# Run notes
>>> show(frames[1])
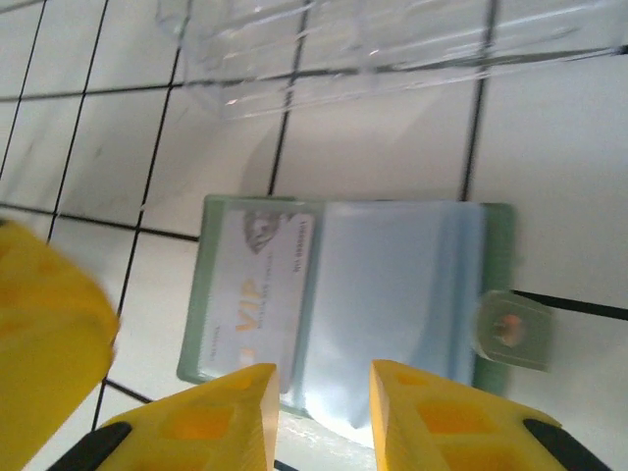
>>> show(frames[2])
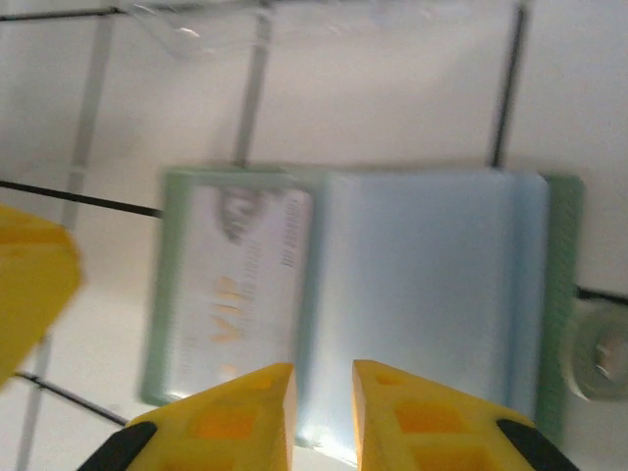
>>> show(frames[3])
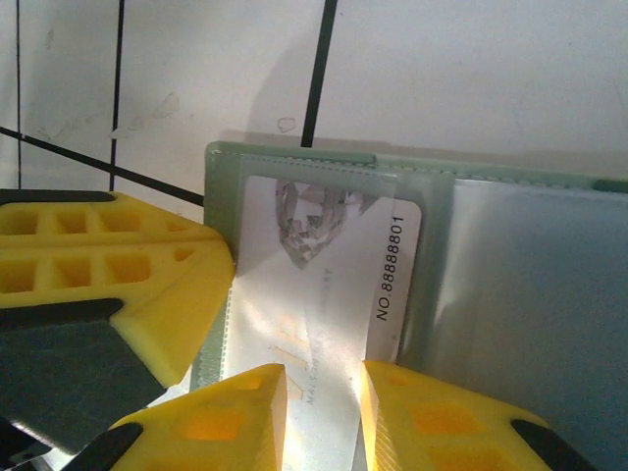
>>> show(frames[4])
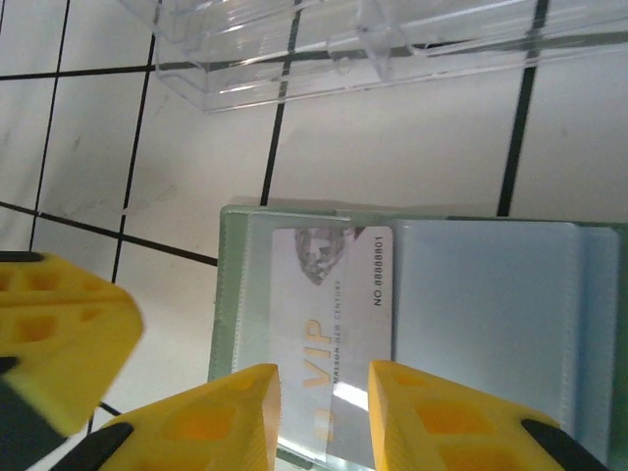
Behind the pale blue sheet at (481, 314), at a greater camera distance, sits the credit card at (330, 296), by 31 mm.
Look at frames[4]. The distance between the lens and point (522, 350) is 112 mm.
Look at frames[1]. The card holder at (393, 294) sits 161 mm from the camera.
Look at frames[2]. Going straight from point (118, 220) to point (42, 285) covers 87 mm.
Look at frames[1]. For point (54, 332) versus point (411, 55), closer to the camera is point (54, 332).
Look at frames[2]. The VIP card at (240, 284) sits 151 mm from the camera.
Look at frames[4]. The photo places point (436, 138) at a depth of 143 mm.
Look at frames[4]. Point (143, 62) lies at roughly 228 mm from the camera.
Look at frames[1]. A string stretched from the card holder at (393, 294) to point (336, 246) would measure 36 mm.
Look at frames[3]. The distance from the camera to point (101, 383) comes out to 91 mm.
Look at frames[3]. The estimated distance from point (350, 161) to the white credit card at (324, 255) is 25 mm.
